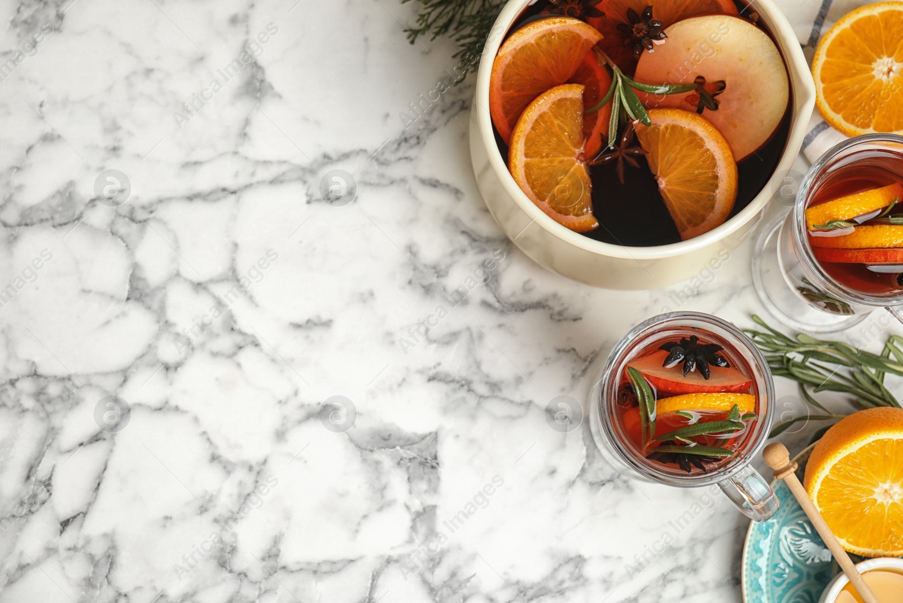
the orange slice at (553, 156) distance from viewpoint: 17.7 in.
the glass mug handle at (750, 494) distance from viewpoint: 18.1 in.
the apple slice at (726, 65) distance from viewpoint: 17.3 in.
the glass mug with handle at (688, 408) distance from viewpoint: 17.6 in.
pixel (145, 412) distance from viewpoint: 20.3 in.
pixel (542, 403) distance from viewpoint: 20.6 in.
